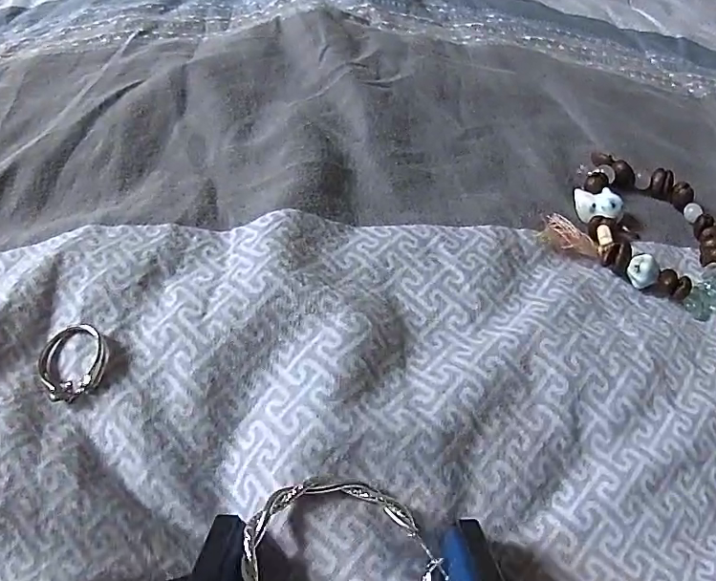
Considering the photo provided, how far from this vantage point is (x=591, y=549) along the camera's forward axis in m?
0.110

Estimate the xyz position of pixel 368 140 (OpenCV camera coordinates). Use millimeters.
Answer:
(4, -53, 203)

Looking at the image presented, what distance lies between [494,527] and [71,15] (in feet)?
1.166

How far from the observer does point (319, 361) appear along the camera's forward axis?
13.6 cm

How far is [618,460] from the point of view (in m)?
0.126

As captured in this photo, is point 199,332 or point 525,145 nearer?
point 199,332

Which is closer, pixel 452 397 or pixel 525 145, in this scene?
pixel 452 397

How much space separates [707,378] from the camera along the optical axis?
0.146 meters

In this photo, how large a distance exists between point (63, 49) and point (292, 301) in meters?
0.223

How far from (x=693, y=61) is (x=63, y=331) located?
0.425m

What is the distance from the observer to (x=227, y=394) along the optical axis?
0.128 metres

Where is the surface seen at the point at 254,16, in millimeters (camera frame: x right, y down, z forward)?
(-53, -147, 286)

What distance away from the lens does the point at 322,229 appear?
0.169 m

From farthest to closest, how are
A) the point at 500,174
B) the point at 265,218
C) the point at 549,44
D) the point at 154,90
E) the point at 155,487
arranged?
the point at 549,44 > the point at 154,90 > the point at 500,174 > the point at 265,218 > the point at 155,487

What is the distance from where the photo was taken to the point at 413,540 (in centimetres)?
10.9

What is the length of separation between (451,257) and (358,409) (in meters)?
0.059

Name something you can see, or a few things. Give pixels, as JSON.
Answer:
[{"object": "twisted silver bangle", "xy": [335, 574]}, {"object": "wooden bead bracelet", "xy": [655, 235]}, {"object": "ring", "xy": [74, 364]}]

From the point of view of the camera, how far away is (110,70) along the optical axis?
0.243 metres
